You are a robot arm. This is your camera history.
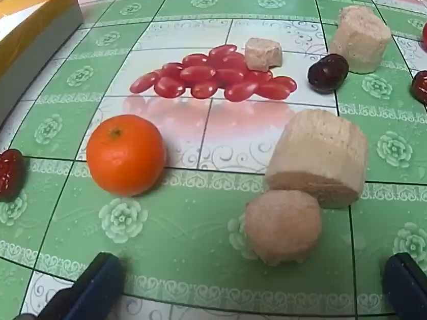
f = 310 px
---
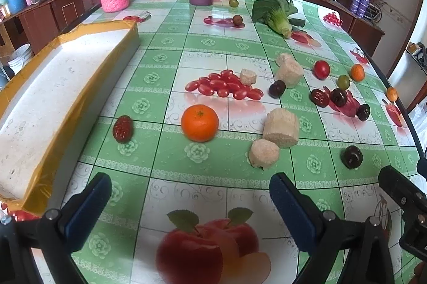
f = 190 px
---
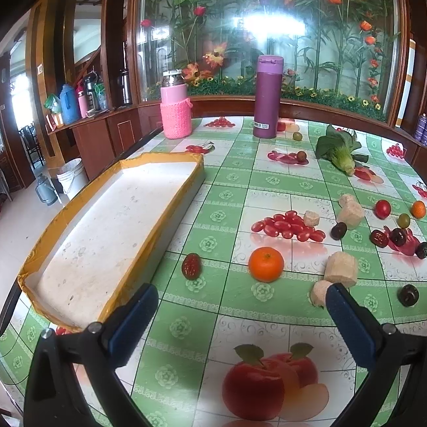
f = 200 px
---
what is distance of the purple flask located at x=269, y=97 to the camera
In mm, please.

Approximately 405 mm.

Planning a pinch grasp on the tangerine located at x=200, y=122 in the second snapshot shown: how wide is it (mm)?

Approximately 35 mm.

